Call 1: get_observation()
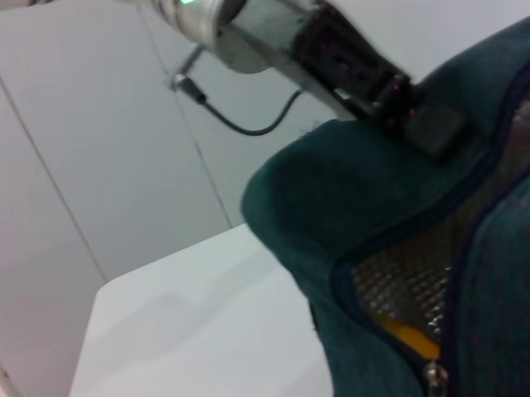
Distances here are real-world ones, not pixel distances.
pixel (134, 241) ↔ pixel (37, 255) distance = 0.24 m
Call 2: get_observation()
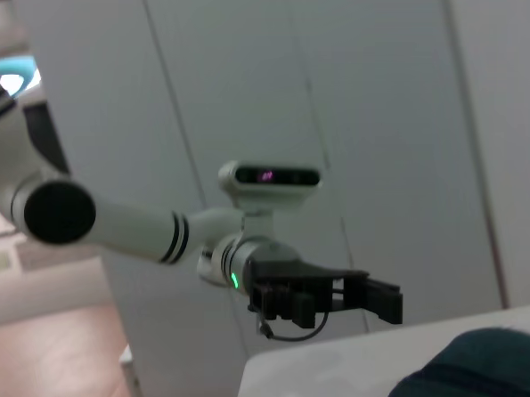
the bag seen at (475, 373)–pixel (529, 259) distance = 0.93 m
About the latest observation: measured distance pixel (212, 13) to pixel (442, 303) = 0.96 m
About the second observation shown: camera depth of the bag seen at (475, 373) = 0.32 m
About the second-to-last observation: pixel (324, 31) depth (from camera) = 0.24 m
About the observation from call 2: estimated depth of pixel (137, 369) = 1.69 m
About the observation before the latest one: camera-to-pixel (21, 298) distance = 1.44 m
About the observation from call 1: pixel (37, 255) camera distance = 1.40 m
